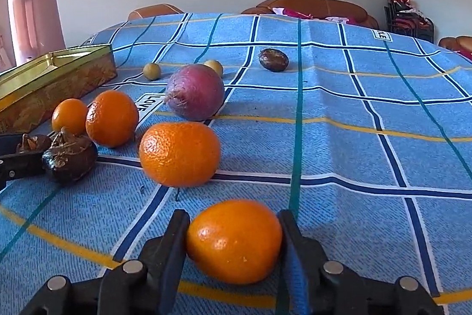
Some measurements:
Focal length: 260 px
which one's actually smaller, the purple fruit near (195, 91) or the small orange near (235, 237)?
[1] the purple fruit
[2] the small orange
Answer:
2
If the dark fruit near (270, 58) were slid to the small orange near (235, 237), which way would it move in the image, down or up?
[1] up
[2] down
Answer:
2
With respect to the purple fruit near (195, 91), what is the relative position of the dark fruit near (270, 58) along the camera's left/right, up/down and forward/back axes?
[1] 82 mm to the right, 76 mm down and 132 mm forward
[2] 82 mm to the left, 76 mm up and 132 mm forward
[3] 82 mm to the right, 76 mm up and 132 mm forward
[4] 82 mm to the left, 76 mm down and 132 mm forward
Answer:
3
If the purple fruit near (195, 91) is the reference, is the small orange near (235, 237) farther from the camera or closer?
[1] farther
[2] closer
Answer:
2
